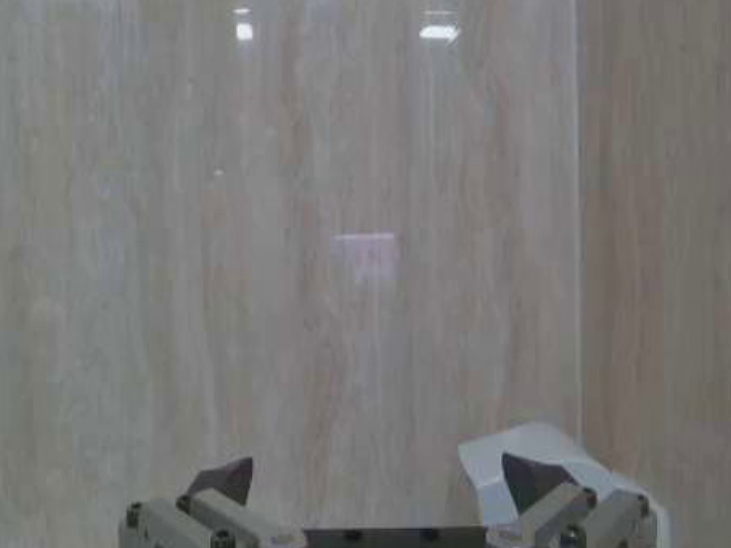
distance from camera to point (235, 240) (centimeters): 53.2
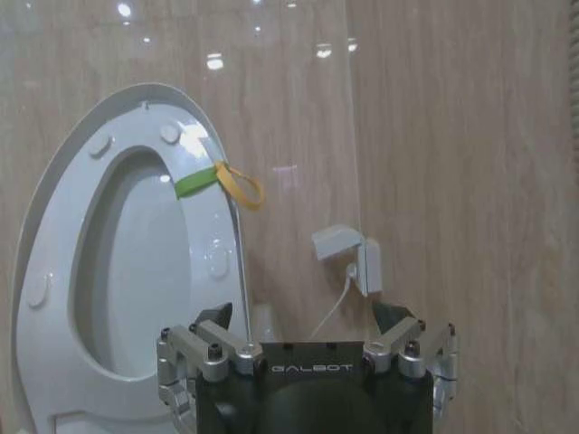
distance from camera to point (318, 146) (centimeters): 80.5
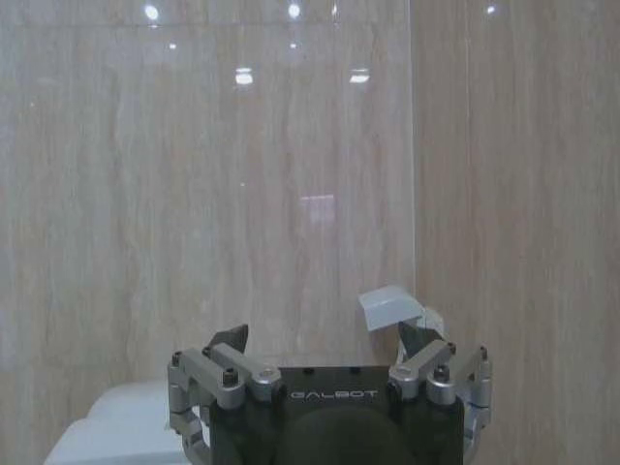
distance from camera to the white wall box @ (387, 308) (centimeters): 59.6
